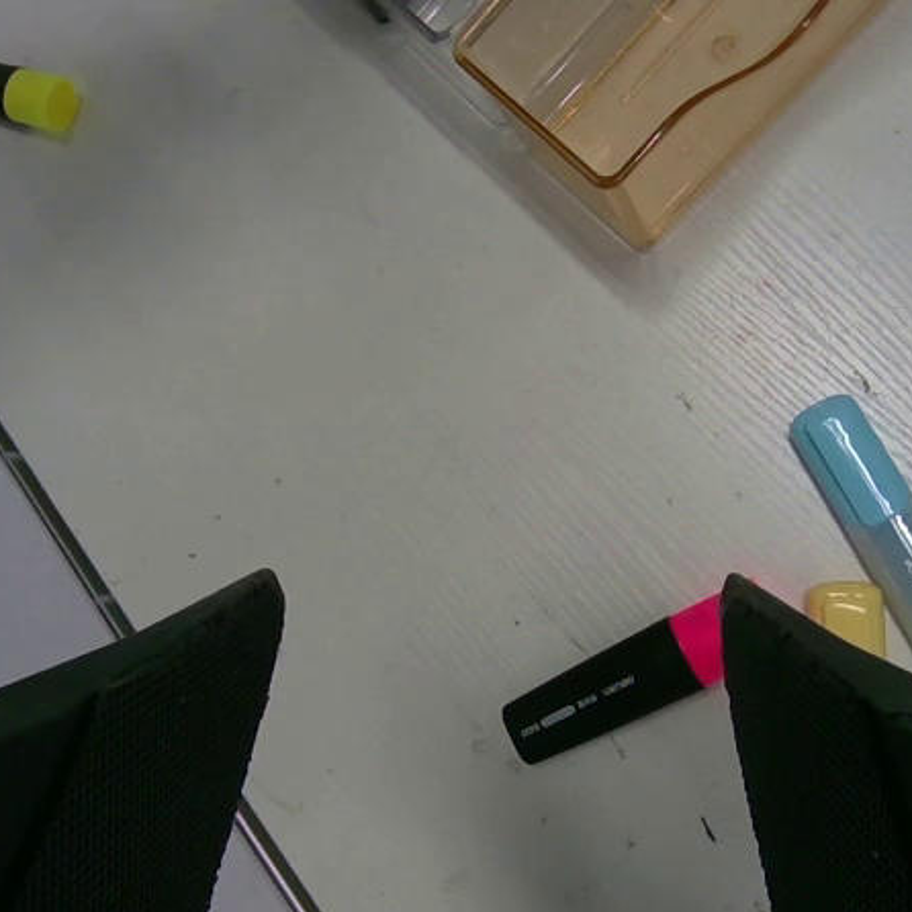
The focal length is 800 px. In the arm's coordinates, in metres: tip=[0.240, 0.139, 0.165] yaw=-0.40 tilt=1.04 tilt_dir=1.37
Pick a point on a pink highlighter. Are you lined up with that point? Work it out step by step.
Pink highlighter: at (665, 663)
Where the gripper would land, going straight down: (644, 596)
Gap right in the picture ≈ 0.010 m
Gap up in the picture ≈ -0.023 m
Picture right, in the arm's axes = (cos(yaw), sin(yaw)) = (cos(-0.40), sin(-0.40)) = (0.921, -0.389)
Picture up, in the arm's axes = (-sin(yaw), cos(yaw)) = (0.389, 0.921)
Move = gap right × picture right + gap up × picture up = 0.010 × (0.921, -0.389) + (-0.023) × (0.389, 0.921) = (0.000, -0.025) m
Target = tip + move = (0.240, 0.139) + (0.000, -0.025) = (0.240, 0.114) m
Distance to move = √(0.000² + (-0.025)²) = 0.025 m
Lined up (within 0.02 m)? 0.025 ≥ 0.02, so no
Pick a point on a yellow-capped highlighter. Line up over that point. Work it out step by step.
Yellow-capped highlighter: at (29, 97)
Where the gripper would land, going straight down: (644, 596)
Gap right in the picture ≈ -0.305 m
Gap up in the picture ≈ 0.246 m
Picture right, in the arm's axes = (cos(yaw), sin(yaw)) = (cos(-0.40), sin(-0.40)) = (0.921, -0.389)
Picture up, in the arm's axes = (-sin(yaw), cos(yaw)) = (0.389, 0.921)
Move = gap right × picture right + gap up × picture up = -0.305 × (0.921, -0.389) + 0.246 × (0.389, 0.921) = (-0.185, 0.345) m
Target = tip + move = (0.240, 0.139) + (-0.185, 0.345) = (0.055, 0.484) m
Distance to move = √((-0.185)² + 0.345²) = 0.391 m
Lined up already (within 0.02 m)? 0.391 ≥ 0.02, so no
